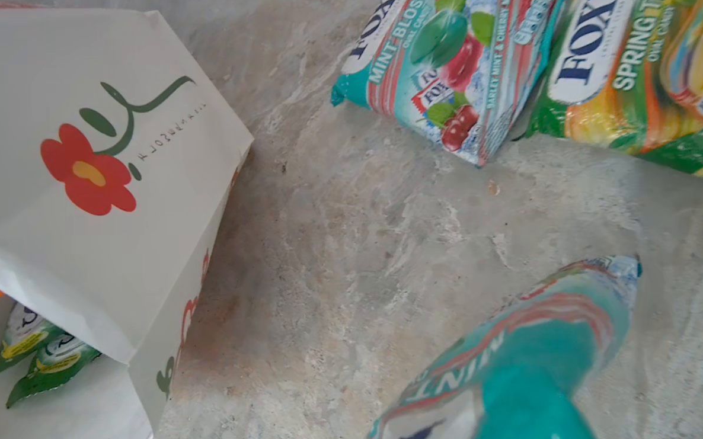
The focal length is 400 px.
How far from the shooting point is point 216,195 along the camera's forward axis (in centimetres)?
26.2

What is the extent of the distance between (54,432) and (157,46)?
0.792 ft

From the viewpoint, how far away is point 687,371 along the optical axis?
198 mm

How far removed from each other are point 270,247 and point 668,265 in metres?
0.277

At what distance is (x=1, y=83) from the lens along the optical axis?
168mm

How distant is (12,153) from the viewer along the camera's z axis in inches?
6.16

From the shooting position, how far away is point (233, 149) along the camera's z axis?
31.9 centimetres

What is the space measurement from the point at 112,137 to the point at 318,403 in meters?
0.193

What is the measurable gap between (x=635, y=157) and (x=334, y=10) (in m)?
0.288

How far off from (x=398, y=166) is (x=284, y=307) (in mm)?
134

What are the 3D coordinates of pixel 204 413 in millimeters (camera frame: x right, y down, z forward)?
(-111, 139, 305)

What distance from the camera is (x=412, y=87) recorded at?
0.959 ft

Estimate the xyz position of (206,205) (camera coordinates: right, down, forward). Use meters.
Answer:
(-0.084, -0.006, 0.246)

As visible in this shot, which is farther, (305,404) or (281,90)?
(281,90)

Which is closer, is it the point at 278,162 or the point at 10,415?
the point at 10,415

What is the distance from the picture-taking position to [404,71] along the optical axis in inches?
11.71

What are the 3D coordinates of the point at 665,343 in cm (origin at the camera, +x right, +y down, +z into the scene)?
(17.9, 6.6, 20.6)

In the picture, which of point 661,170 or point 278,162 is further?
point 278,162

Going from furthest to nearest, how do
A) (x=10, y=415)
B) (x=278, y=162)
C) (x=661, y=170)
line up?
1. (x=278, y=162)
2. (x=10, y=415)
3. (x=661, y=170)

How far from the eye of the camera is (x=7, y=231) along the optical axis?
0.458 ft

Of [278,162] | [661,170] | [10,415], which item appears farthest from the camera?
[278,162]

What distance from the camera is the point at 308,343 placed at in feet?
0.952
